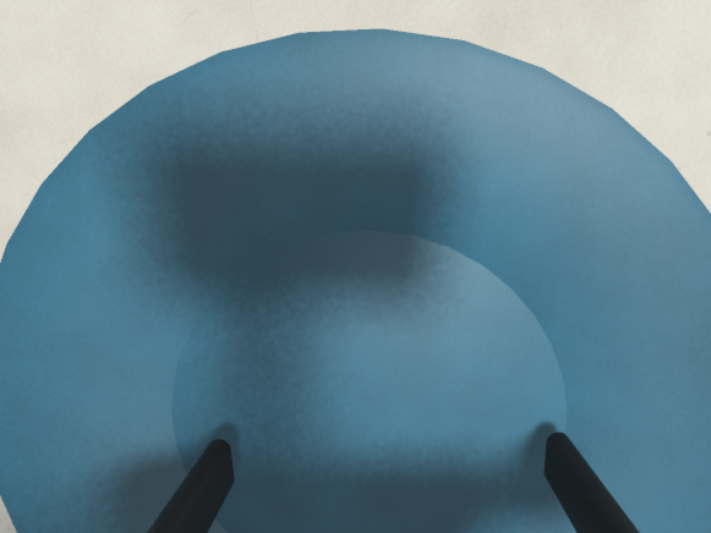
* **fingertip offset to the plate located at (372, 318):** 0.5 centimeters left, 3.8 centimeters up, 0.8 centimeters forward
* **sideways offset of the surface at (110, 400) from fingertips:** 7.8 centimeters left
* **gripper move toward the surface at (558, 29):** 4.4 centimeters right, 11.3 centimeters up, 1.5 centimeters forward
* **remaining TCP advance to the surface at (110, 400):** 0.5 centimeters
